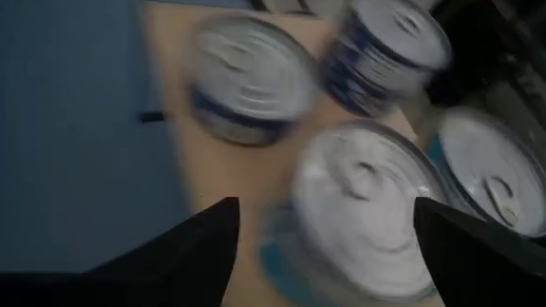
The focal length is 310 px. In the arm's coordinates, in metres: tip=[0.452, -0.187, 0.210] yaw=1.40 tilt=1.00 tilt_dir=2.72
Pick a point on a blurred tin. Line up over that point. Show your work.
Blurred tin: at (360, 212)
Where the gripper would land: (312, 221)
Gap right in the image ~ 0.021 m
Gap up in the image ~ 0.007 m
Image right, in the arm's axes = (cos(yaw), sin(yaw)) = (cos(1.40), sin(1.40)) = (0.170, 0.985)
Image up, in the arm's axes = (-sin(yaw), cos(yaw)) = (-0.985, 0.170)
Move = gap right * image right + gap up * image up = 0.021 * (0.170, 0.985) + 0.007 * (-0.985, 0.170) = (-0.003, 0.022) m
Target = tip + move = (0.452, -0.187) + (-0.003, 0.022) = (0.449, -0.165) m
Length of the move = sqrt((-0.003)**2 + 0.022**2) = 0.022 m
Lined up before the move (within 0.02 m)? 0.022 >= 0.02, so no
